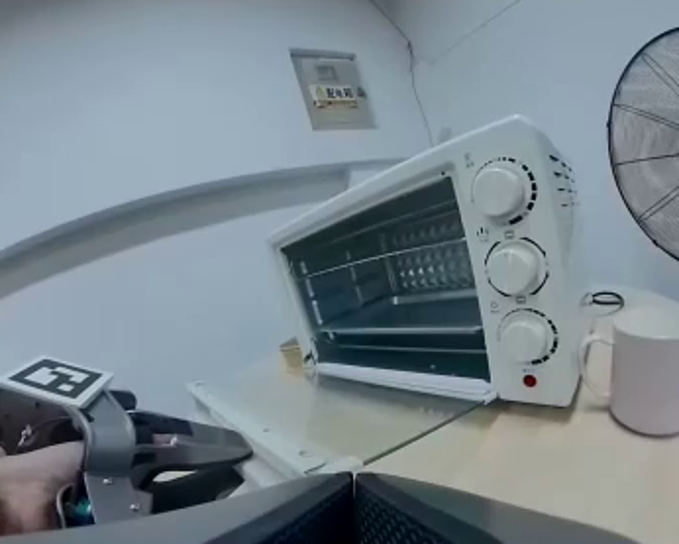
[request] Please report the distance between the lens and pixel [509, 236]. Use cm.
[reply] approximately 21.7 cm
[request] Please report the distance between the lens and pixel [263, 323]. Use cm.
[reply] approximately 138.2 cm
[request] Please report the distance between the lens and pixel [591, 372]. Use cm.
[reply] approximately 25.4 cm
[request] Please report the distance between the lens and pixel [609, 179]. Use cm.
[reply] approximately 102.5 cm
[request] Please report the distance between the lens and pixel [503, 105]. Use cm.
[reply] approximately 138.8 cm
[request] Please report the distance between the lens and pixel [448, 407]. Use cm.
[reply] approximately 28.7 cm
